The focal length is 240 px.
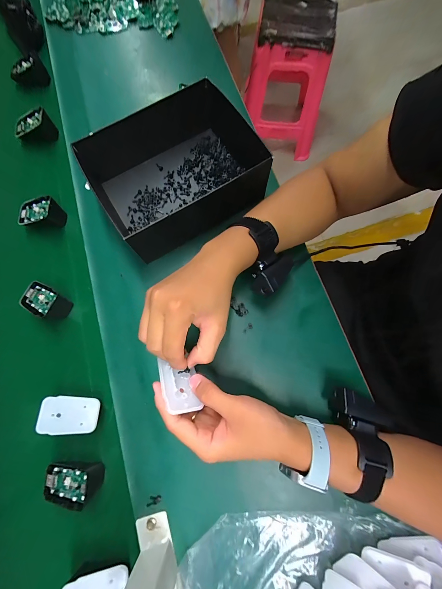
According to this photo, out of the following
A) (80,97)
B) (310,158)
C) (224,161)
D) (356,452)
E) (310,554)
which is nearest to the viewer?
(356,452)

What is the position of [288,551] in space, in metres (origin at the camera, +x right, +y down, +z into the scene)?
(0.083, 0.314, 0.291)

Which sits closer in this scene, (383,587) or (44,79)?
(383,587)

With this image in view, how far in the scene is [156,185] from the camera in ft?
1.364

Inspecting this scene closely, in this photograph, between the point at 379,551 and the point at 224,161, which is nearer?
the point at 379,551

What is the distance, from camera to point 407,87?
0.255 metres

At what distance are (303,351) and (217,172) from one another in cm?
32.9

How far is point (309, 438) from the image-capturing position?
0.254 meters

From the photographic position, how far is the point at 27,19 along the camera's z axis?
21.10 inches

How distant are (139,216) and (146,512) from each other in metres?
0.422

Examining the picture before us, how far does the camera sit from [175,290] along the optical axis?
229mm

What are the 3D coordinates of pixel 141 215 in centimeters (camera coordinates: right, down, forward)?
(-13.4, -13.2, 40.1)

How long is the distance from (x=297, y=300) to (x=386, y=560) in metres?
0.315

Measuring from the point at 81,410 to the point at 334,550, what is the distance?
14.16 inches

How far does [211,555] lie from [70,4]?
1050 millimetres

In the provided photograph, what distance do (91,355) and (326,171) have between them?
43.1cm

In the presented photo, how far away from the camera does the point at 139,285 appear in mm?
376

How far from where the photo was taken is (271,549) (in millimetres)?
291

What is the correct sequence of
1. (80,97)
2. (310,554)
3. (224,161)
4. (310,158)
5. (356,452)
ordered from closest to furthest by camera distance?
(356,452) → (310,554) → (224,161) → (80,97) → (310,158)

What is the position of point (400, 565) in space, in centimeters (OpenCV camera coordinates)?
(20.3, 30.7, 26.9)

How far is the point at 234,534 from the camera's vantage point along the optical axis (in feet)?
0.977

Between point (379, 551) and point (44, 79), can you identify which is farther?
point (44, 79)

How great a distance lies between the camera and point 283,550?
0.291 metres
